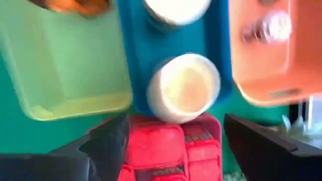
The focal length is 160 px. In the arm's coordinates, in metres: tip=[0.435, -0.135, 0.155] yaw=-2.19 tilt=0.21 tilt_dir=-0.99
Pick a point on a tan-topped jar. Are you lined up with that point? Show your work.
Tan-topped jar: pixel (183, 87)
Going straight down, the gripper lands at: (172, 105)
Error right in the image ≈ 0.011 m
Error up in the image ≈ 0.016 m
Image right, in the arm's axes = (cos(yaw), sin(yaw)) = (cos(-2.19), sin(-2.19)) = (-0.580, -0.814)
Image up, in the arm's axes = (-sin(yaw), cos(yaw)) = (0.814, -0.580)
Move = error right * image right + error up * image up = 0.011 * (-0.580, -0.814) + 0.016 * (0.814, -0.580) = (0.007, -0.018) m
Goal = tip + move = (0.435, -0.135) + (0.007, -0.018) = (0.442, -0.153) m
Distance to move = sqrt(0.007^2 + (-0.018)^2) = 0.019 m
Lined up (within 0.02 m)? 0.019 < 0.02, so yes
